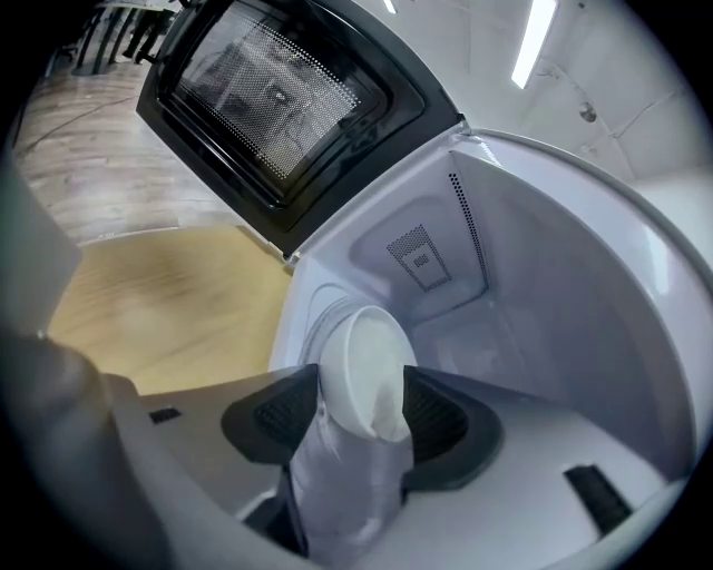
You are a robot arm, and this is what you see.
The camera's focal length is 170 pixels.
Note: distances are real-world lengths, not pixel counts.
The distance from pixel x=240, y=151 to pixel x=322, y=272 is 17.0 centimeters.
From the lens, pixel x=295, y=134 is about 12.8 centimeters away.
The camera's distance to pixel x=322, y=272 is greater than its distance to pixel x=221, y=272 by 5.8 centimeters.
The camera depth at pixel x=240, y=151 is 13.1 centimeters.
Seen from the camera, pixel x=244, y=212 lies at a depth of 16.9 centimeters.
